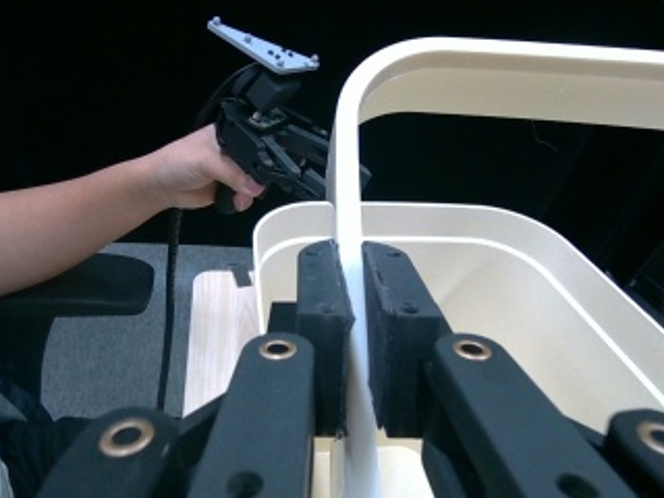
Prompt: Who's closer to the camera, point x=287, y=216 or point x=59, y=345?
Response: Point x=287, y=216.

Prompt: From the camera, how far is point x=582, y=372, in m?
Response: 0.24m.

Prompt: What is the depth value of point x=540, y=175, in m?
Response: 1.56m.

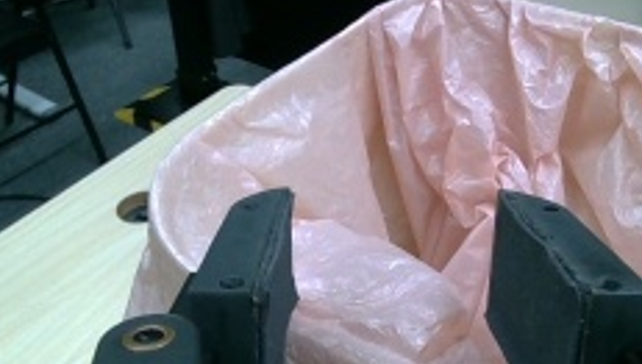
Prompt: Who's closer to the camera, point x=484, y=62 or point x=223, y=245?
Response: Point x=223, y=245.

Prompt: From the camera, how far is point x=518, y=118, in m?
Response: 0.22m.

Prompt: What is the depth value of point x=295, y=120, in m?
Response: 0.18m.

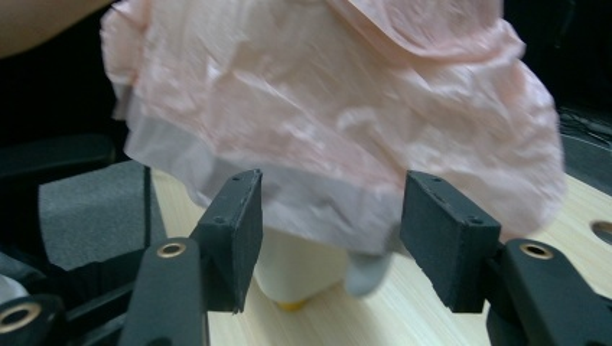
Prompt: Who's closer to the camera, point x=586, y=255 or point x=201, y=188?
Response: Point x=201, y=188.

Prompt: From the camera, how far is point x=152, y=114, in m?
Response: 0.16m.

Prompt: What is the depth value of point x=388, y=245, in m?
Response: 0.13m.

